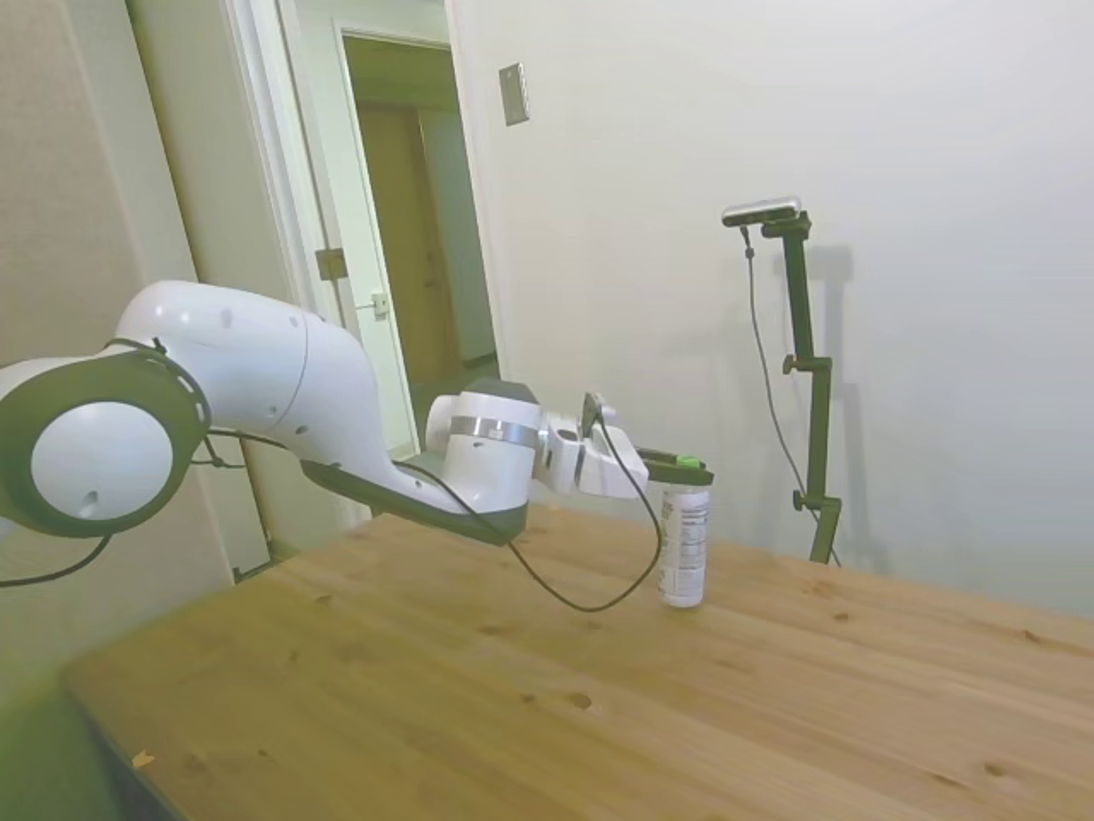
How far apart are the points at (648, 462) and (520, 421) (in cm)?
19.0
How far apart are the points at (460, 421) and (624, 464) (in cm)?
18.6
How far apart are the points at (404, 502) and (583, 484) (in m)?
0.215
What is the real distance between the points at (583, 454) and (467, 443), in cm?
13.6
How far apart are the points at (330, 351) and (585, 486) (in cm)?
32.5
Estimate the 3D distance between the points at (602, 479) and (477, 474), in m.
0.144
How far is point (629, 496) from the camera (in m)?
0.746
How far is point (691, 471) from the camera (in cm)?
82.4
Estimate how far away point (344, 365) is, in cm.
56.4
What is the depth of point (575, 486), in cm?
76.5
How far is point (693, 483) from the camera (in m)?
0.828
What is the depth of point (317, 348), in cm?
54.5
